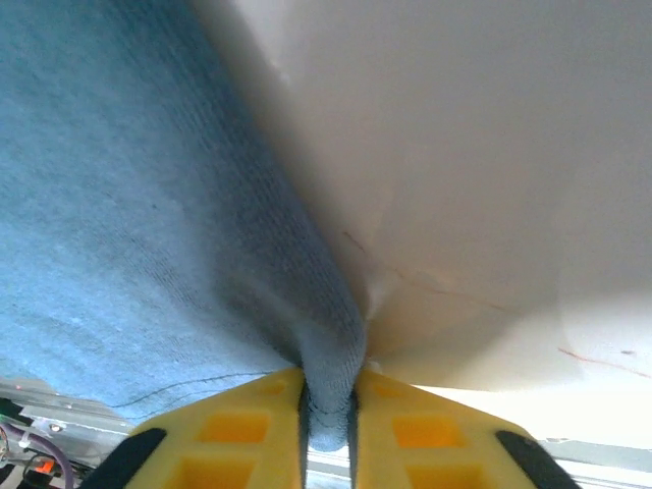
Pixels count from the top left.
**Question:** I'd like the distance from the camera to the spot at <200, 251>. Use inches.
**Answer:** 2.7in

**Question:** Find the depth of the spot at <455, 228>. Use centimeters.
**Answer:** 5.1cm

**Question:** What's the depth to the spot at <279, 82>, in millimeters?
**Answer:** 41mm

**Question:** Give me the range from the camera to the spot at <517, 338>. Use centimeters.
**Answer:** 6.9cm

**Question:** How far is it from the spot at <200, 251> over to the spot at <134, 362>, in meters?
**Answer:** 0.069m

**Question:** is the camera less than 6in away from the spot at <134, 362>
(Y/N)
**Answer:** Y

